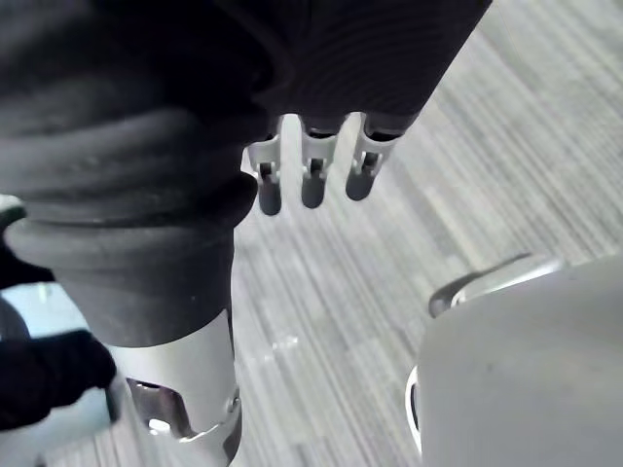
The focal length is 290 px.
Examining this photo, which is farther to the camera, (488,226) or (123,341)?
(488,226)

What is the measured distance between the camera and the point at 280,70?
0.198 feet

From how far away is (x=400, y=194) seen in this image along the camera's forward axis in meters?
0.608

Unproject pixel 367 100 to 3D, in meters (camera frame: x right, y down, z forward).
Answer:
(0.018, -0.041, 0.085)

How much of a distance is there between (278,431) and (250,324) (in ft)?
0.812

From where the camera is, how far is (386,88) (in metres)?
0.081

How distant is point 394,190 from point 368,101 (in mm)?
559

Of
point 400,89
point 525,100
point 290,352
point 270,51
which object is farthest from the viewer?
point 290,352

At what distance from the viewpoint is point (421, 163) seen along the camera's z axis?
59.7cm

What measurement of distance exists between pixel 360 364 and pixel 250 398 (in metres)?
0.290

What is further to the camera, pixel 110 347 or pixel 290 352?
pixel 290 352

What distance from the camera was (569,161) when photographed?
499mm

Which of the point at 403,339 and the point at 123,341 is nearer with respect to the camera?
the point at 123,341

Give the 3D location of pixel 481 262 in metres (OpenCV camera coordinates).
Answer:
(0.326, 0.033, 0.541)

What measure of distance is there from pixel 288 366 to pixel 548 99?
0.732 metres

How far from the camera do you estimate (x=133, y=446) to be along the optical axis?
2.138ft

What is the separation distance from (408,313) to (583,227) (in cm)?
32.2

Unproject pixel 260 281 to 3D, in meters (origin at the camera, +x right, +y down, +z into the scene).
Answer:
(-0.109, 0.092, 0.724)

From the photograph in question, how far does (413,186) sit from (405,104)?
54.9 centimetres

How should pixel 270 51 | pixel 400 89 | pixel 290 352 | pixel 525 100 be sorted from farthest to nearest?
1. pixel 290 352
2. pixel 525 100
3. pixel 400 89
4. pixel 270 51

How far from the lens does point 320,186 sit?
0.571ft

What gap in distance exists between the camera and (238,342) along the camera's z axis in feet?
2.403

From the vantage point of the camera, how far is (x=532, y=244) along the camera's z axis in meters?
0.512
